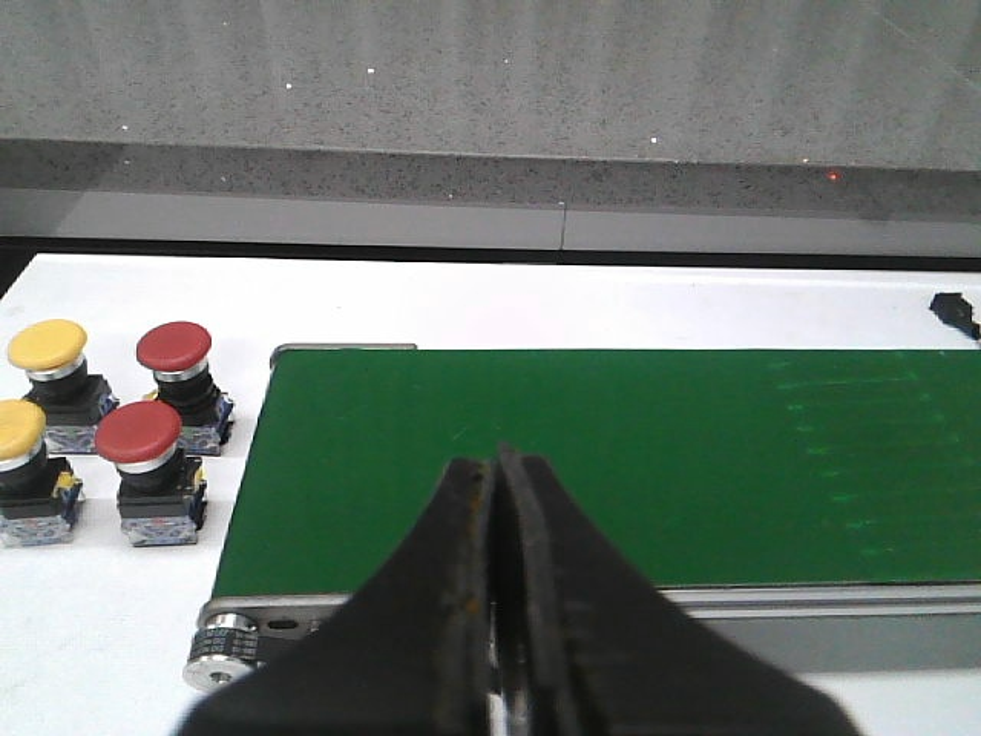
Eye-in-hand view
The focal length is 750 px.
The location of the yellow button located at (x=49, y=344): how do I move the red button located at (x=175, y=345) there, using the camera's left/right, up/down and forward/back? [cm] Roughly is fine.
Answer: Left: 6 centimetres / up: 0 centimetres / back: 0 centimetres.
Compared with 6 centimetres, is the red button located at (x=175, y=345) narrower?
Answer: Yes.
